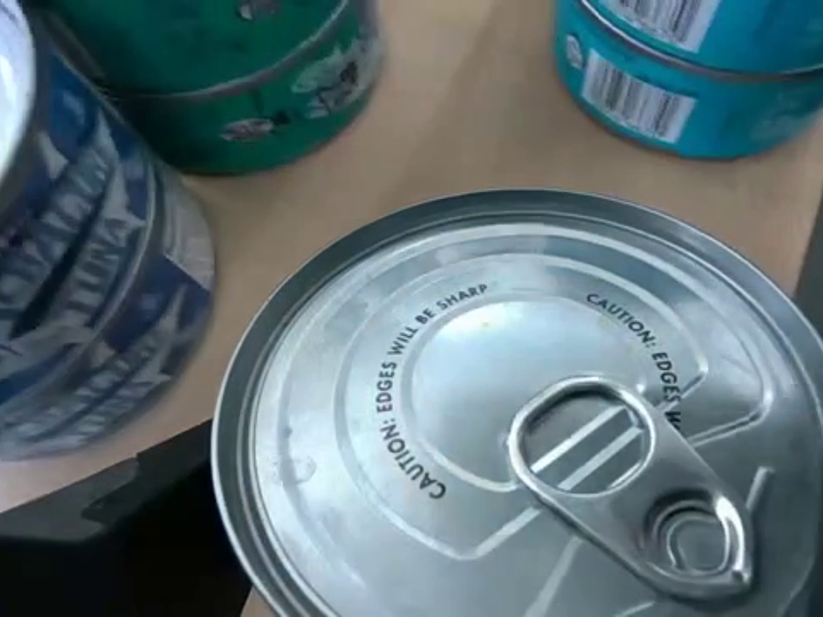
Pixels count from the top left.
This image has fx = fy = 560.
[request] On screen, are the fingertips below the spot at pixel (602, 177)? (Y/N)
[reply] Y
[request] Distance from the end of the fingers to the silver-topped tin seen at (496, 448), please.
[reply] 3.2 cm
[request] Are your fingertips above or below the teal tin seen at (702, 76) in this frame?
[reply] below
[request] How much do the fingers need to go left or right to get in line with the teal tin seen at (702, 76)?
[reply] 4.5 cm right
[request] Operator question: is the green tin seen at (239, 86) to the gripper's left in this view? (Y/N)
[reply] Y
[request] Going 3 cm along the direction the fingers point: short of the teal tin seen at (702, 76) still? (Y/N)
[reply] Y
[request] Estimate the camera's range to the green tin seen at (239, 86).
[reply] 13.5 cm
